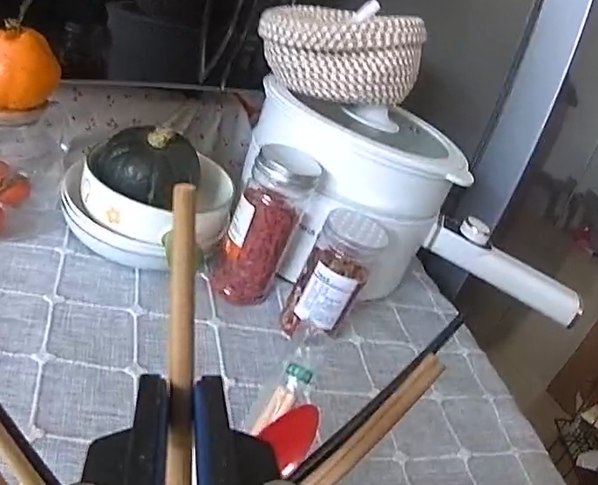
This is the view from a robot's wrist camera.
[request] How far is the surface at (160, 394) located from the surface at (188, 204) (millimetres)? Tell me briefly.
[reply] Just about 57 mm.
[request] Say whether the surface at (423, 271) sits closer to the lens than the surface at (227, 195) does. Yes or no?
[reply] No.
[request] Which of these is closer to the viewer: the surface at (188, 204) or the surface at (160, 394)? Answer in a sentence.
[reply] It looks like the surface at (160, 394) is nearer.
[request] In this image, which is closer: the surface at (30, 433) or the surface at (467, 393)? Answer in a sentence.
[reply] The closer one is the surface at (30, 433).
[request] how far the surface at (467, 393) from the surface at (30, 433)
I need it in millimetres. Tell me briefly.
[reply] Around 410 mm.
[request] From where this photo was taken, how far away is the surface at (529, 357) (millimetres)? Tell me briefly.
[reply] Somewhere near 1271 mm.
